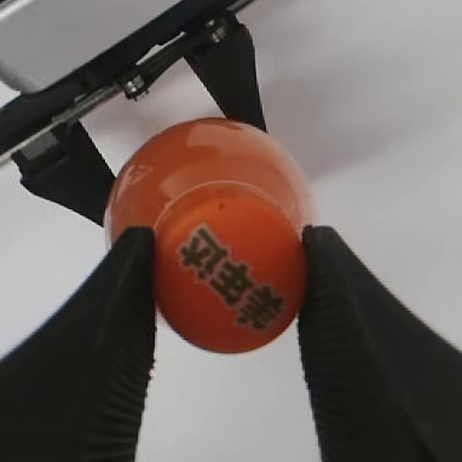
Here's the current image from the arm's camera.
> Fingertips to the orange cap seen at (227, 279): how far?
The fingertips are 1.6 centimeters from the orange cap seen at (227, 279).
